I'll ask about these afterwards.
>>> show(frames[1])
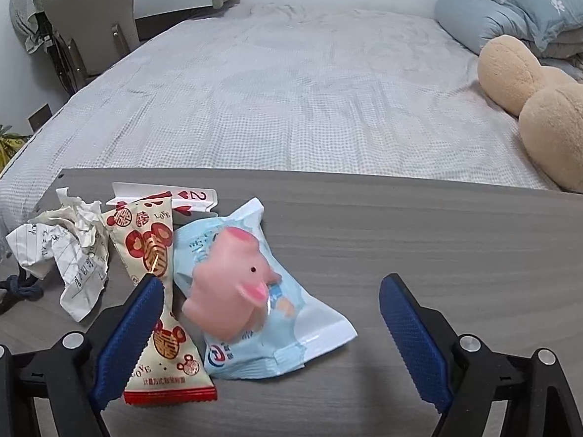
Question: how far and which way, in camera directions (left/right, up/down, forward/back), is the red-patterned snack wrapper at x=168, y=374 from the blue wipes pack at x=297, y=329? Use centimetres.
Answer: left by 6.3 centimeters / down by 2.5 centimeters / back by 0.6 centimeters

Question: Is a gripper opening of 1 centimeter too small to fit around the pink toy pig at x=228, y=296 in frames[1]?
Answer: yes

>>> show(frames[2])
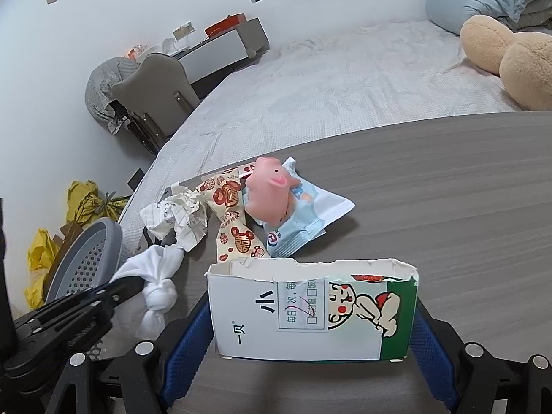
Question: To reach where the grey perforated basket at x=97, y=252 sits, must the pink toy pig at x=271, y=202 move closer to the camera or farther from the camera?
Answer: farther

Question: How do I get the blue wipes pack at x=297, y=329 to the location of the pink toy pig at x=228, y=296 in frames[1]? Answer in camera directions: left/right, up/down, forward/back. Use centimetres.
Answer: left by 2.9 centimeters / up by 2.3 centimeters / back by 2.1 centimeters

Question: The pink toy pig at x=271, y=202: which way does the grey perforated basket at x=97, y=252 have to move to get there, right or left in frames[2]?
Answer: right

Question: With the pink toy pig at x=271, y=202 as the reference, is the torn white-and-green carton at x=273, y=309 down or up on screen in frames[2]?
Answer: down

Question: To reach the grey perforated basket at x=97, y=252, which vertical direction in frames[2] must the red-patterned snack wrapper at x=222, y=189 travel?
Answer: down

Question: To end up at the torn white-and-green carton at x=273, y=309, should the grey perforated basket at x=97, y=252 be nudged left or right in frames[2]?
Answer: right

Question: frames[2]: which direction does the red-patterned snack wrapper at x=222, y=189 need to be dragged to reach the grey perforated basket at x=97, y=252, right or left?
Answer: left

